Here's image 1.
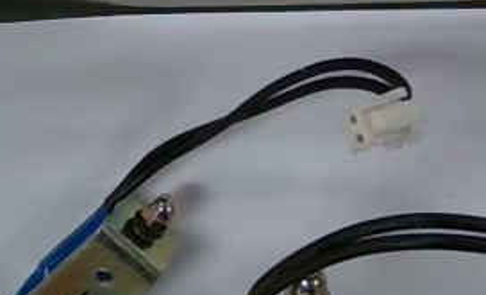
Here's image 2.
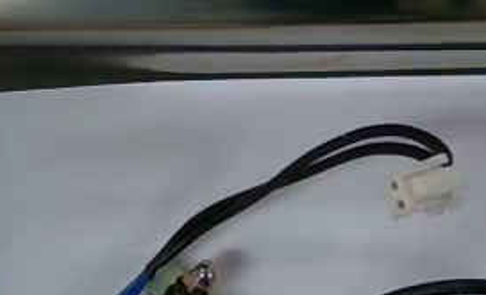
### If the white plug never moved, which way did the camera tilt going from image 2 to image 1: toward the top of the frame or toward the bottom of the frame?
toward the bottom of the frame

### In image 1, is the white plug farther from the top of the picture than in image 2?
no

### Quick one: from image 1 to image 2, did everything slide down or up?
down

